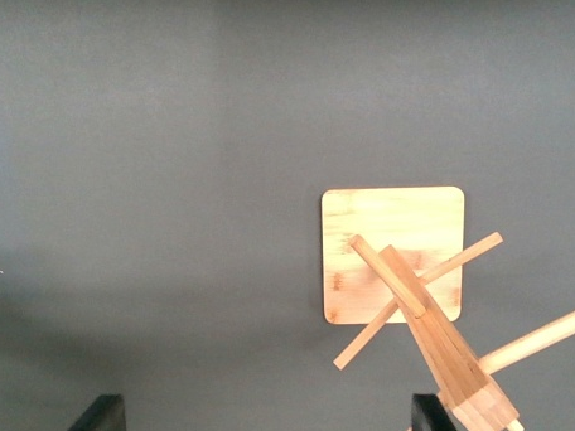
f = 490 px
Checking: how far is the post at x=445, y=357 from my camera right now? 28.1 centimeters
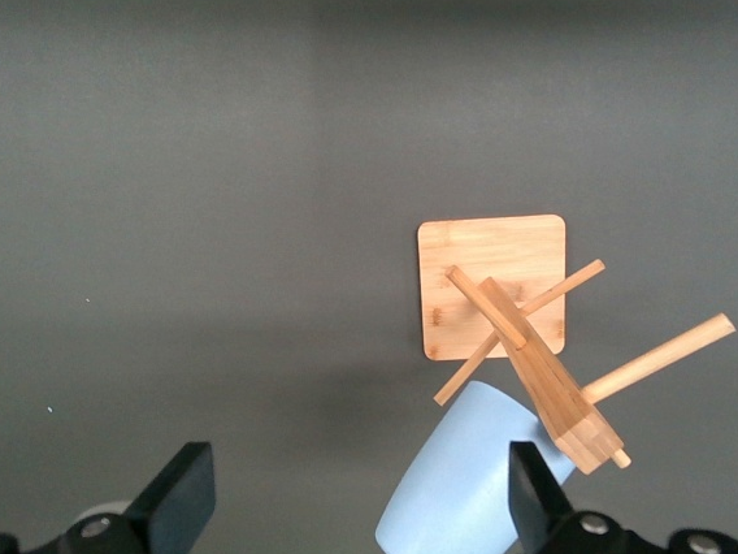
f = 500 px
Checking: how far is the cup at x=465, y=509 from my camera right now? 26.1 centimeters
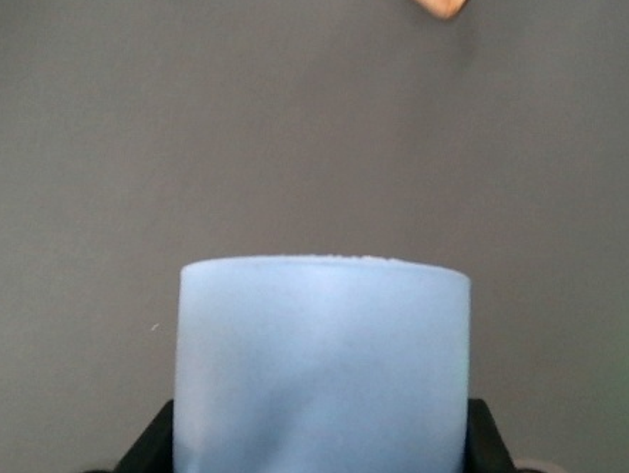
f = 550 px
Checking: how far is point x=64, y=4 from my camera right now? 48.5 centimeters
